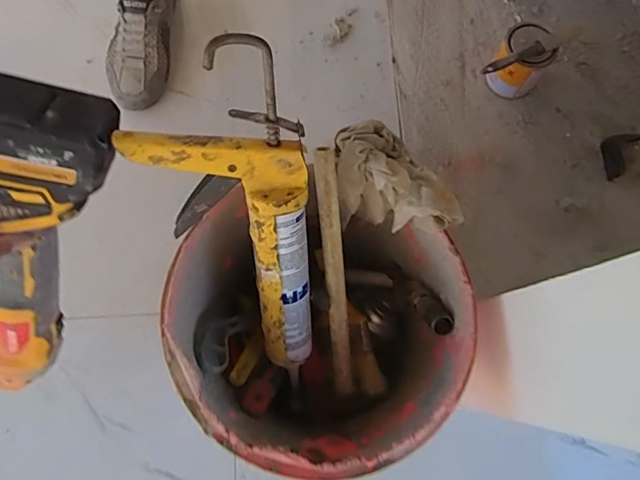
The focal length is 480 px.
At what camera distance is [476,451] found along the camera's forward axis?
77.7 cm

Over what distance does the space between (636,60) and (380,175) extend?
0.708 metres

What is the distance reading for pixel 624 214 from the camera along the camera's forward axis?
773 millimetres

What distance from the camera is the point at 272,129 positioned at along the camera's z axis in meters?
0.379

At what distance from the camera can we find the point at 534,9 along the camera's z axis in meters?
0.883

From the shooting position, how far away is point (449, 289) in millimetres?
488

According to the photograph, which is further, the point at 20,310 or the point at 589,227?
the point at 589,227

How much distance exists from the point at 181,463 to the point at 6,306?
364mm

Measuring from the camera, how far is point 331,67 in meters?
0.841

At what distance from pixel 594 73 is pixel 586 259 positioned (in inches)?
13.71

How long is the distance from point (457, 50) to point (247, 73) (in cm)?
37.8

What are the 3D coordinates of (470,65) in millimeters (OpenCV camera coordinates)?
(268, -312, 845)

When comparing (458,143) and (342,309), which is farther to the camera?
(458,143)

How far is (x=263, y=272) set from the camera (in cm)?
45.6

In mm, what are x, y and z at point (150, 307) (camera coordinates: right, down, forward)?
(-263, 103, 754)

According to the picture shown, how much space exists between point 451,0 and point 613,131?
1.221 ft

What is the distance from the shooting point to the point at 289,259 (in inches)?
17.48

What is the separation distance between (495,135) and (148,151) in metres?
0.624

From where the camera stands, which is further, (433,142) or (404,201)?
(433,142)

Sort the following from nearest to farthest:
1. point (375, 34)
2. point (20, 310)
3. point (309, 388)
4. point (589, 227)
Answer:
point (20, 310), point (309, 388), point (589, 227), point (375, 34)

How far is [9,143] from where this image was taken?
1.098 ft

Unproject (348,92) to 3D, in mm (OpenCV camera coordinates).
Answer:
(49, -261, 836)

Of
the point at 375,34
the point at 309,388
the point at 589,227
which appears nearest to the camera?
the point at 309,388
